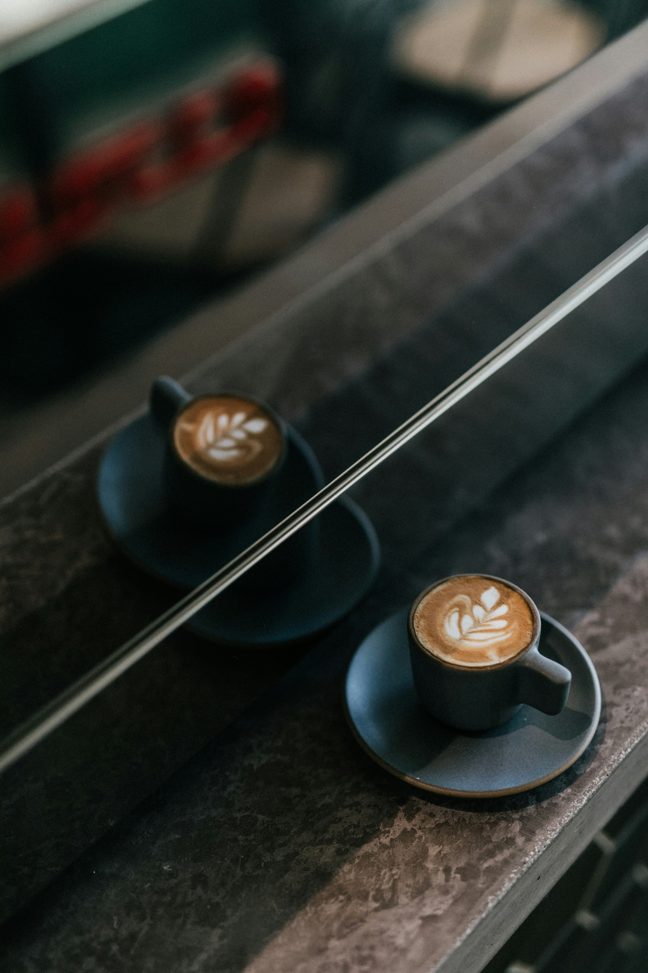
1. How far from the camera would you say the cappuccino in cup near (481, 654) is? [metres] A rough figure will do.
0.79 metres
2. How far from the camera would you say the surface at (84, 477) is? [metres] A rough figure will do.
0.87 metres
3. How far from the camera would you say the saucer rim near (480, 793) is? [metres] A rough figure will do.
0.79 metres
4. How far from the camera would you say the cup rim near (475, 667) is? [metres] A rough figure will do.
0.78 metres
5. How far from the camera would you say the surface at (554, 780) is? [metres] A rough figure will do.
0.82 metres
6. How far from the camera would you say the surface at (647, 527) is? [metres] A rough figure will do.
0.98 metres
